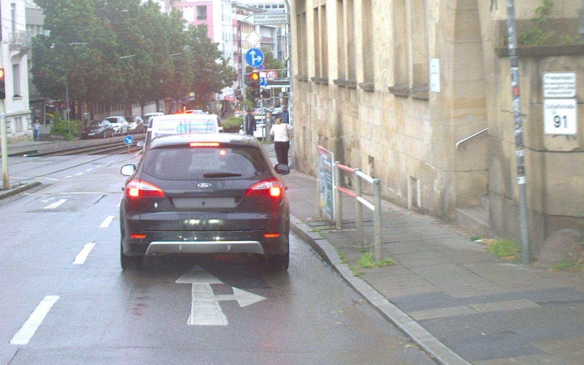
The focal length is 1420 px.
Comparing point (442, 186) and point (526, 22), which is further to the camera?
point (442, 186)

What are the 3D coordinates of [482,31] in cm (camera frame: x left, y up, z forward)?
(-249, 196, 1855)

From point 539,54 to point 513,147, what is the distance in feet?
5.13

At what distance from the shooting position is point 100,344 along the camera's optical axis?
1044cm

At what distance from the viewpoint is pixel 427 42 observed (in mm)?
21386

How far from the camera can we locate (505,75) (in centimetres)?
1602

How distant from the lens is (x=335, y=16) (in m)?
34.5

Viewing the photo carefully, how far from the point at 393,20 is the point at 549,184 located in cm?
1079

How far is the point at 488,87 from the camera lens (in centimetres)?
1885

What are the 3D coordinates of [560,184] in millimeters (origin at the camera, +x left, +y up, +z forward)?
(-2626, -19, 13931)

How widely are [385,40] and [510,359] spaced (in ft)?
58.4

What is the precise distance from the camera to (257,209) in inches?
559

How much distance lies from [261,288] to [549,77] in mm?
3498

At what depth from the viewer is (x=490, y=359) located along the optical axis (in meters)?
9.57

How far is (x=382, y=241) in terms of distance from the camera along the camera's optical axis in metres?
17.9

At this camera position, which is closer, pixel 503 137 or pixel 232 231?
pixel 232 231

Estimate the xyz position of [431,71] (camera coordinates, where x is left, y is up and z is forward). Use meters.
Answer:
(-2.11, 1.67, 21.43)

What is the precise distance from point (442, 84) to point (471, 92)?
123cm

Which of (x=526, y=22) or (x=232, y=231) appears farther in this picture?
(x=526, y=22)

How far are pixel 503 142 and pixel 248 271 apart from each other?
3673 millimetres

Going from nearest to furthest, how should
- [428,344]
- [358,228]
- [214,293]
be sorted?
[428,344] < [214,293] < [358,228]

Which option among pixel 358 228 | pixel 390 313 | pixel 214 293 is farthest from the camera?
pixel 358 228

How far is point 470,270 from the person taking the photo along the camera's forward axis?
48.5 ft
